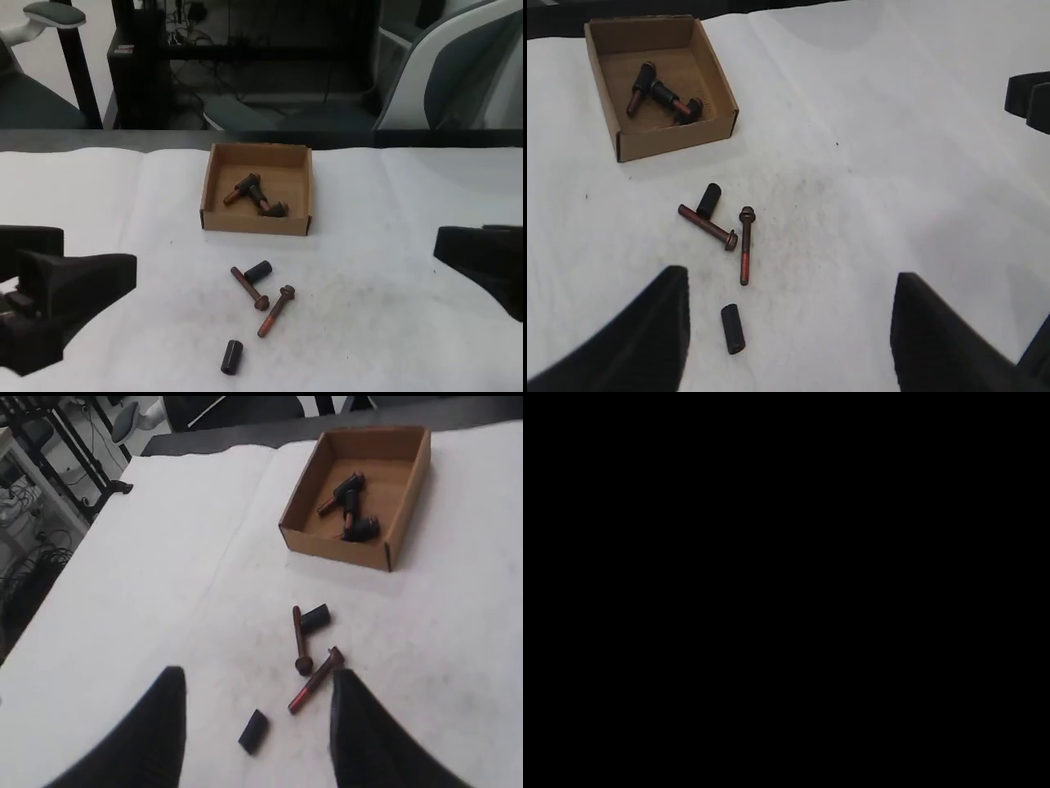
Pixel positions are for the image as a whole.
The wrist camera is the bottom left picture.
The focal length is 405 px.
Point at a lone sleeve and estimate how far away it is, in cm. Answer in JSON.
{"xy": [255, 731], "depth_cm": 36.6}
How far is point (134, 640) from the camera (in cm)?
50.4
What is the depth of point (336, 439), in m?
0.53
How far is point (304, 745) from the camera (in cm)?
34.7
